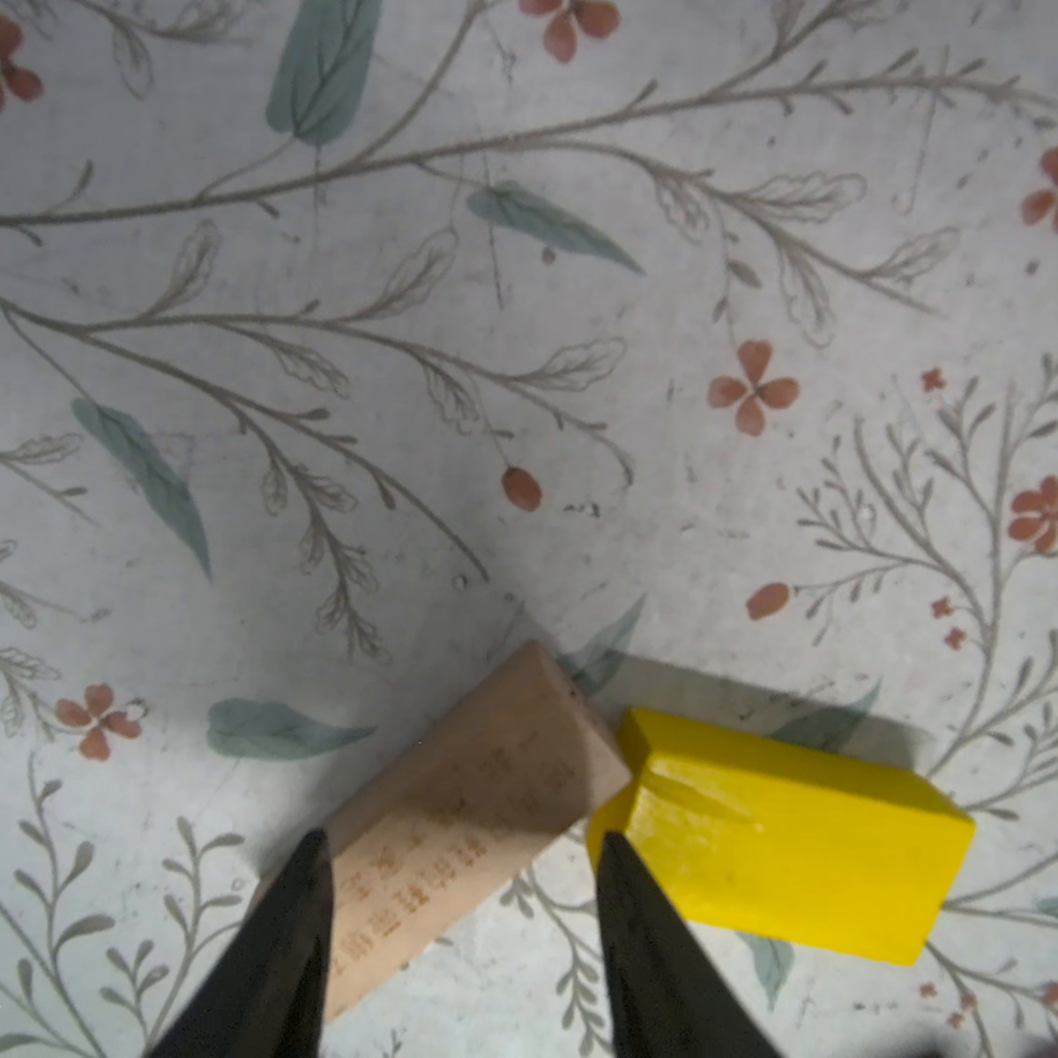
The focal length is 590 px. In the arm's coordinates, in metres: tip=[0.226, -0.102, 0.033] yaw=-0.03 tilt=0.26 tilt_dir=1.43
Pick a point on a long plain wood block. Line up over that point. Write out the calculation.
Long plain wood block: at (517, 765)
Where the gripper would land: (459, 830)
Gap right in the image ≈ 0.011 m
Gap up in the image ≈ 0.012 m
Image right, in the arm's axes = (cos(yaw), sin(yaw)) = (cos(-0.03), sin(-0.03)) = (1.000, -0.030)
Image up, in the arm's axes = (-sin(yaw), cos(yaw)) = (0.030, 1.000)
Move = gap right × image right + gap up × image up = 0.011 × (1.000, -0.030) + 0.012 × (0.030, 1.000) = (0.011, 0.012) m
New position = tip + move = (0.226, -0.102) + (0.011, 0.012) = (0.237, -0.090) m
Length of the move = √(0.011² + 0.012²) = 0.016 m
Lined up before moving (within 0.02 m)? 0.016 < 0.02, so yes
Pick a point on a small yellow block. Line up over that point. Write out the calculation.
Small yellow block: at (806, 846)
Where the gripper would land: (459, 830)
Gap right in the image ≈ 0.059 m
Gap up in the image ≈ -0.001 m
Image right, in the arm's axes = (cos(yaw), sin(yaw)) = (cos(-0.03), sin(-0.03)) = (1.000, -0.030)
Image up, in the arm's axes = (-sin(yaw), cos(yaw)) = (0.030, 1.000)
Move = gap right × image right + gap up × image up = 0.059 × (1.000, -0.030) + (-0.001) × (0.030, 1.000) = (0.059, -0.003) m
New position = tip + move = (0.226, -0.102) + (0.059, -0.003) = (0.285, -0.105) m
Length of the move = √(0.059² + (-0.003)²) = 0.059 m
Lined up before moving (within 0.02 m)? 0.059 ≥ 0.02, so no
